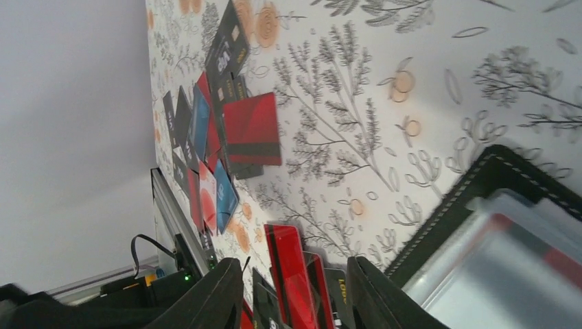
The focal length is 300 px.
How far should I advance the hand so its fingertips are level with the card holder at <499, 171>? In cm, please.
Around 2.0 centimetres.
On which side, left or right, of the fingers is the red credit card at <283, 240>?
Left.
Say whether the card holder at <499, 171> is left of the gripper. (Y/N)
N.
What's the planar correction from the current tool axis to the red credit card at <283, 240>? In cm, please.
Left by 1.1 centimetres and down by 7.6 centimetres.
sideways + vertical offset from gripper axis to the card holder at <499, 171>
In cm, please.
Right by 6.9 centimetres and up by 2.7 centimetres.
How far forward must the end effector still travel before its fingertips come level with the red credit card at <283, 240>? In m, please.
Around 0.109 metres.
